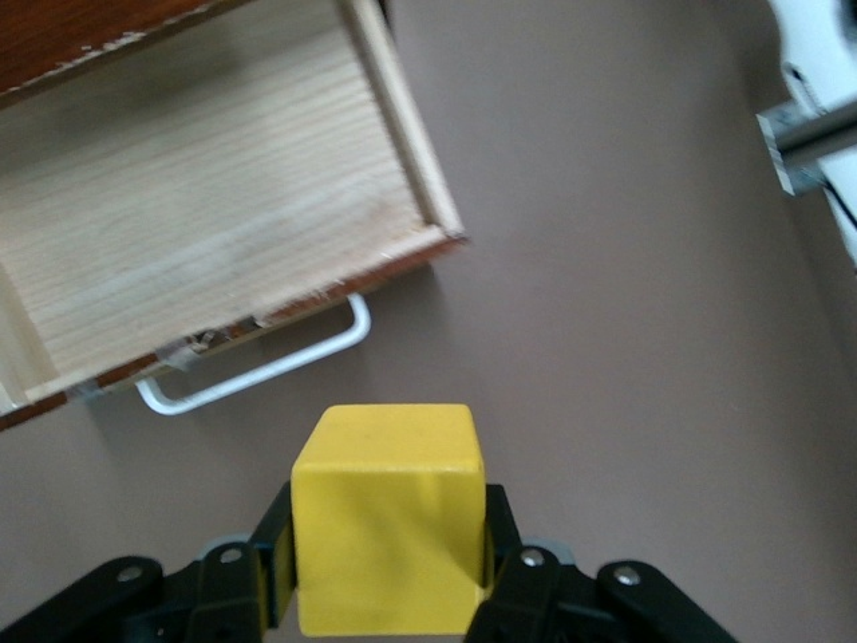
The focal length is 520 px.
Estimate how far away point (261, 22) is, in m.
0.362
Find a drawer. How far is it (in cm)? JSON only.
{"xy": [233, 177], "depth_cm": 37.4}
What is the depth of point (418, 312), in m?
0.504
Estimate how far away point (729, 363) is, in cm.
51.6
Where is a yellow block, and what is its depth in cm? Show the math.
Location: (388, 476)
Edges: (295, 521), (484, 518)
Span in pixels = √((484 - 295)² + (521 - 518)²) = 189 px
Real span ≈ 5.1 cm
Depth = focal length × real span / span in pixels = 520 × 5.1 / 189 = 14.0 cm
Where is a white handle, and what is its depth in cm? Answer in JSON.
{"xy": [153, 395], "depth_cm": 35.9}
